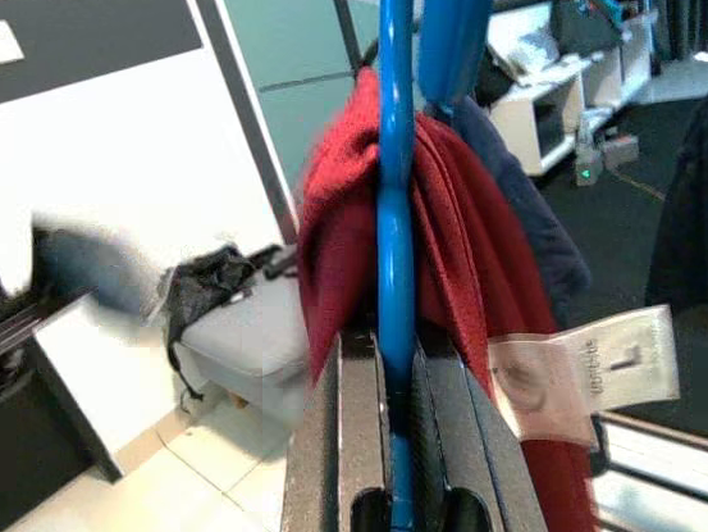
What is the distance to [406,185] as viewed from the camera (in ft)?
0.31

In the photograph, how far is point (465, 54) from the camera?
9.5cm

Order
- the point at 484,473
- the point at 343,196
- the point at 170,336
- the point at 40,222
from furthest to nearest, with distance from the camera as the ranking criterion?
1. the point at 170,336
2. the point at 40,222
3. the point at 343,196
4. the point at 484,473

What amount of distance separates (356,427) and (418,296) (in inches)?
1.33

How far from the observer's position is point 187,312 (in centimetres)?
118.9

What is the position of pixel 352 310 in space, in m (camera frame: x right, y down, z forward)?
(0.000, 0.009, 0.100)

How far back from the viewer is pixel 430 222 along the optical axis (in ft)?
0.33

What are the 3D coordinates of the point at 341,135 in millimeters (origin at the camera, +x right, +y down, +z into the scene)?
(-3, -27, 105)

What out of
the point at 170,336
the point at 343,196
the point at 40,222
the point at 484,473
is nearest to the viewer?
the point at 484,473

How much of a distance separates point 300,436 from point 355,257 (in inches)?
1.45

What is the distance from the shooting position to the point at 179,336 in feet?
3.94

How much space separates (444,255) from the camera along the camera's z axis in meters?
0.10

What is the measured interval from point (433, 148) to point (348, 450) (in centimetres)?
6.2

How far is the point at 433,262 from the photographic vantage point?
0.324 ft

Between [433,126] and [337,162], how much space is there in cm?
3.3

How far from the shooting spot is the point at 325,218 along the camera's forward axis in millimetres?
103

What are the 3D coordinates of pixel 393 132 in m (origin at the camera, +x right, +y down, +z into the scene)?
(0.007, -0.024, 0.092)

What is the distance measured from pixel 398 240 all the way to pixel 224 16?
1453mm

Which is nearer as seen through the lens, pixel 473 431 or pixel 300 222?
pixel 473 431

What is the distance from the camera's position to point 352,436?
2.78 inches

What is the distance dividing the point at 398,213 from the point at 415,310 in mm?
19
